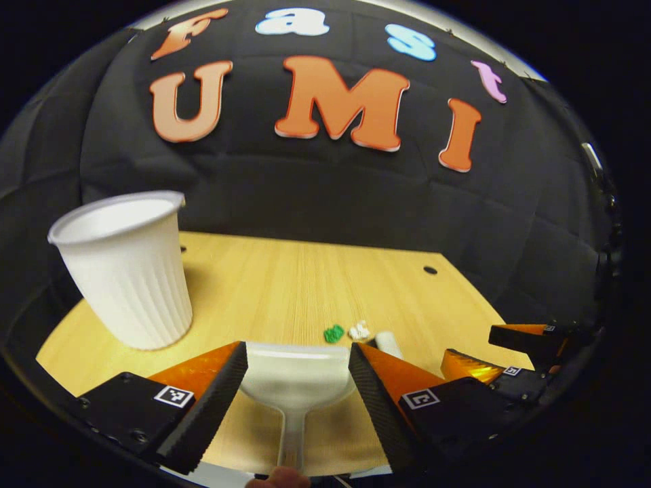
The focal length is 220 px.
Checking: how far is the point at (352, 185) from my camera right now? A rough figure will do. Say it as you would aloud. Twenty-two inches.
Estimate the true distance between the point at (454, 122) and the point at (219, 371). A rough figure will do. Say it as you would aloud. Thirty-one inches.
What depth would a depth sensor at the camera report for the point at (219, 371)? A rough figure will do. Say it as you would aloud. Three inches.
